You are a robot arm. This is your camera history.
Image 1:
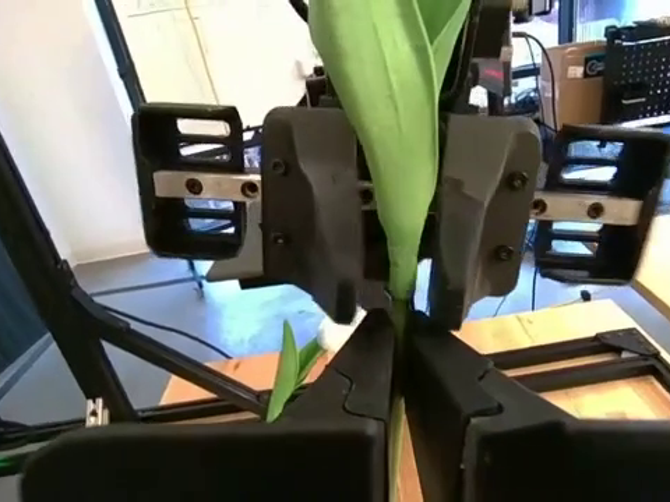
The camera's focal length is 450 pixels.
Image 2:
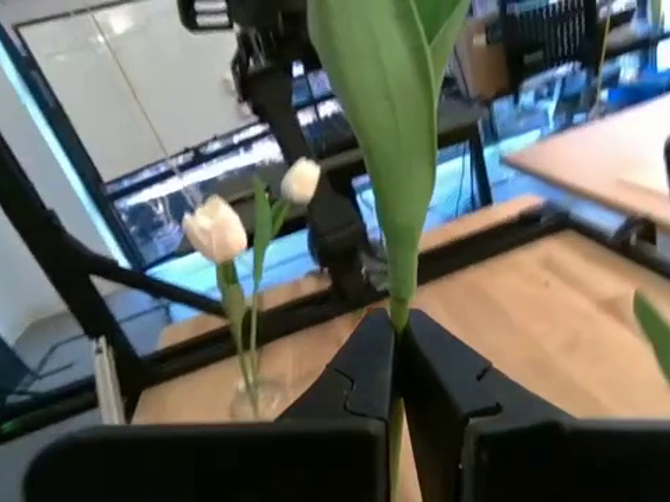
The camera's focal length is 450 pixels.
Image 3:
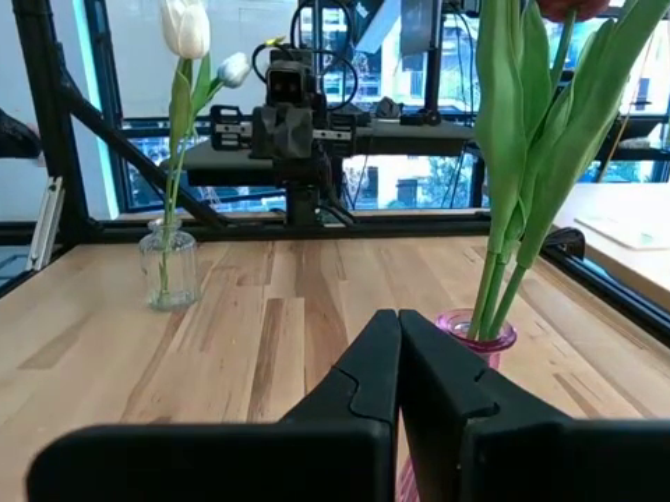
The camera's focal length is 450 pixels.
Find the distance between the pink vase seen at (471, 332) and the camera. Approx. 19.3 cm.
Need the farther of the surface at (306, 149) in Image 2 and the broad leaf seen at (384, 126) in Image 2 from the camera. The surface at (306, 149) in Image 2.
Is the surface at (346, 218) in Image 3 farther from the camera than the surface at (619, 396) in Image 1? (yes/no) Yes.
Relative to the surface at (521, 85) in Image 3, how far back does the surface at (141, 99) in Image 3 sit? Approx. 290.3 cm.
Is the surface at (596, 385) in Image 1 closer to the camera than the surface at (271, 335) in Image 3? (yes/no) No.
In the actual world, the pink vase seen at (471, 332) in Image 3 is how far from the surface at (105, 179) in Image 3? Approx. 361.4 cm.
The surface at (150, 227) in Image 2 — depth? Approx. 324.8 cm.
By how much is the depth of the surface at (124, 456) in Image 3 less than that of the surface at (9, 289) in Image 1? 258.6 cm.
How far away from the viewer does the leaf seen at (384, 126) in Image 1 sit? Approx. 9.6 cm.
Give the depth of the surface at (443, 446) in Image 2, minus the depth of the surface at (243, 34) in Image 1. -275.7 cm.
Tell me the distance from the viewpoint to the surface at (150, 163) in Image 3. Approx. 71.7 cm.
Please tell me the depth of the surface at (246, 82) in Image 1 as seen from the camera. Approx. 293.5 cm.
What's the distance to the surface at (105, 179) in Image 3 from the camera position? Approx. 332.9 cm.
